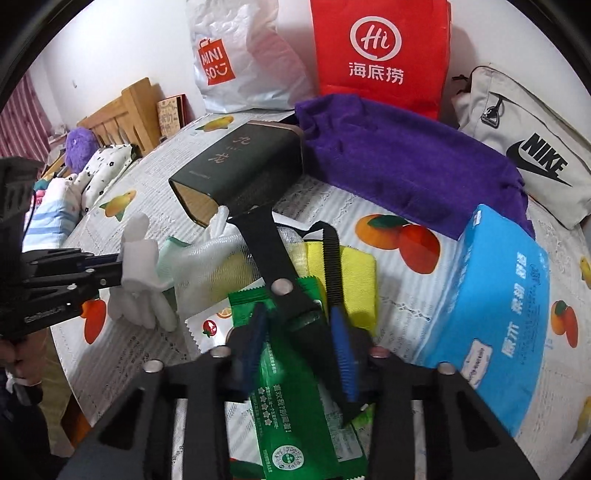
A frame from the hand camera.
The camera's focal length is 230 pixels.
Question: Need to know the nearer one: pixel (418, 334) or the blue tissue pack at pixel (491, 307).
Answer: blue tissue pack at pixel (491, 307)

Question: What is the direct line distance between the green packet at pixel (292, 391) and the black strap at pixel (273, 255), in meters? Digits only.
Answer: 0.080

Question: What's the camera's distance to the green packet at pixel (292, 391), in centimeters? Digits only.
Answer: 10.1

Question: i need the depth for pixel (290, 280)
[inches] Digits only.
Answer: 5.1

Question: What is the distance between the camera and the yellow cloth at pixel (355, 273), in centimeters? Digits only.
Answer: 13.9

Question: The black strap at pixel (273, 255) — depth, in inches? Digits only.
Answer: 5.4

